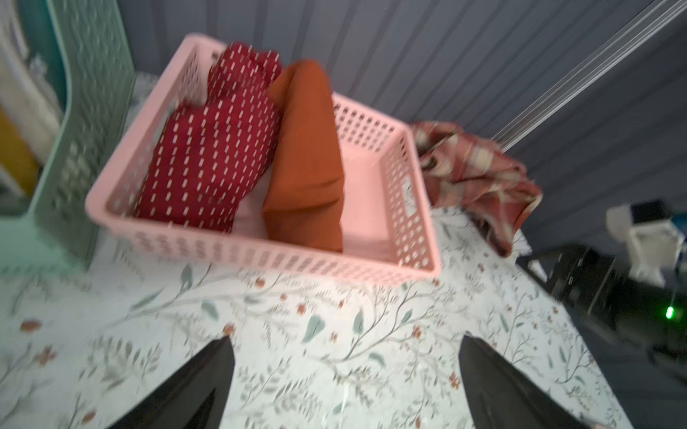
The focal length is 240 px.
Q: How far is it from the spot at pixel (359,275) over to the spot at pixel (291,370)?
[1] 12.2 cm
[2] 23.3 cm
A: [1]
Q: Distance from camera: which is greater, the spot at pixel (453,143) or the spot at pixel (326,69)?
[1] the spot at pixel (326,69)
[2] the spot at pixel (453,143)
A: [2]
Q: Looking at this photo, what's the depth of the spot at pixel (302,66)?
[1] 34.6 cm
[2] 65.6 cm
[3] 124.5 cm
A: [1]
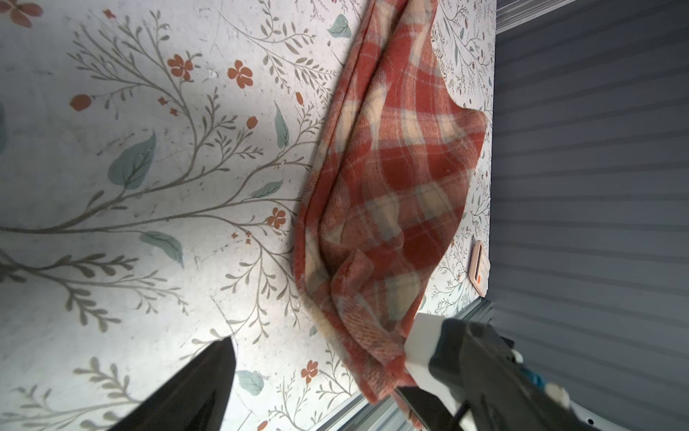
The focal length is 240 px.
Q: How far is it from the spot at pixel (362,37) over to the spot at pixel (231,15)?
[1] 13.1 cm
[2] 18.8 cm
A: [1]
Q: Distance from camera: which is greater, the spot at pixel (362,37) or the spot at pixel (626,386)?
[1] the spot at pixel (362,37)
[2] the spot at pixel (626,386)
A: [2]
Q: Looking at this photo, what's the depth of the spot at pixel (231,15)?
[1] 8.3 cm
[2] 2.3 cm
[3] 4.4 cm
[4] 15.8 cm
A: [4]
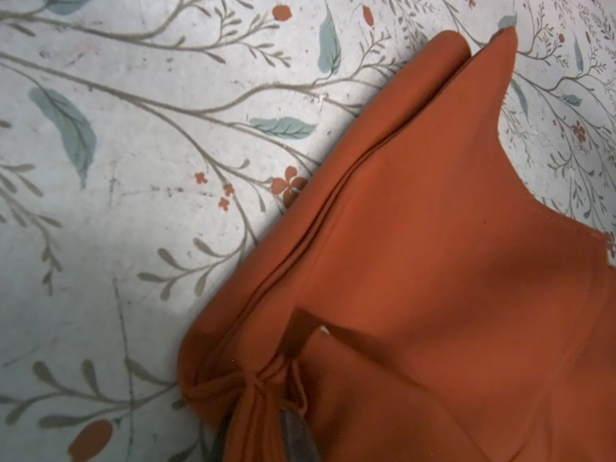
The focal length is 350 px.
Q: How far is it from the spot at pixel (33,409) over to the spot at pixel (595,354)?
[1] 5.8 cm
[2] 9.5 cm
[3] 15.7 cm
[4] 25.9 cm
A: [4]
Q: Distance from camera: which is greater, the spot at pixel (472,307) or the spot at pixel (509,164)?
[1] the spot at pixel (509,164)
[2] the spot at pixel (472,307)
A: [1]
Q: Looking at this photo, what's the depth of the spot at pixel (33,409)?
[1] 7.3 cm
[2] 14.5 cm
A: [1]
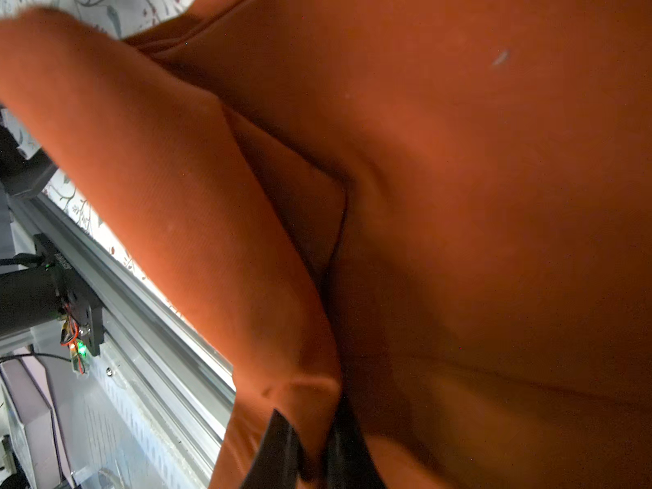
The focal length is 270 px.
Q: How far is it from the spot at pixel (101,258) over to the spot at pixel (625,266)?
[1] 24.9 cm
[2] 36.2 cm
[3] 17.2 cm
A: [2]
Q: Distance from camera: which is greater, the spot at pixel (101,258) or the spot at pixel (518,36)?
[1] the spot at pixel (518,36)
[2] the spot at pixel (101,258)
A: [2]
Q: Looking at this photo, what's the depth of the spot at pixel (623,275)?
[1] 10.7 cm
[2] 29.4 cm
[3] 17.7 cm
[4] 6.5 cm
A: [4]
